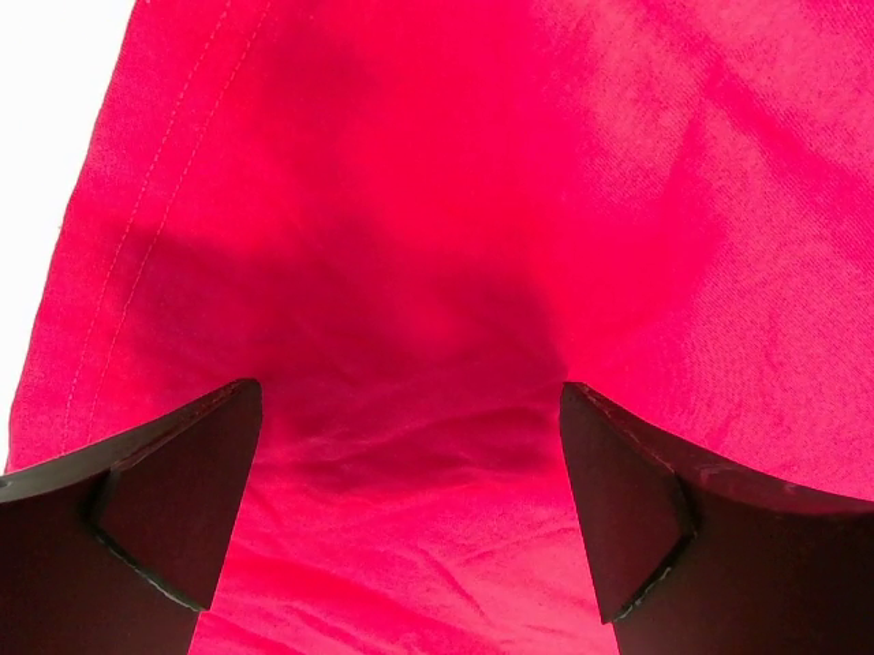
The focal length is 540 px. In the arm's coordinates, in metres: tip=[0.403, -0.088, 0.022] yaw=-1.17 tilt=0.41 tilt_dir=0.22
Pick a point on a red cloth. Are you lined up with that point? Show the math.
Red cloth: at (417, 212)
Spot straight below the gripper: (406, 379)
Error right in the picture ~ 0.004 m
Error up in the picture ~ 0.050 m
Picture right, in the arm's axes = (cos(yaw), sin(yaw)) = (cos(-1.17), sin(-1.17)) = (0.390, -0.921)
Picture up, in the arm's axes = (-sin(yaw), cos(yaw)) = (0.921, 0.390)
Move = error right * picture right + error up * picture up = 0.004 * (0.390, -0.921) + 0.050 * (0.921, 0.390) = (0.048, 0.016) m
Goal = tip + move = (0.403, -0.088) + (0.048, 0.016) = (0.451, -0.072) m
Distance to move = sqrt(0.048**2 + 0.016**2) = 0.051 m
Lined up (within 0.02 m)? 0.051 >= 0.02, so no
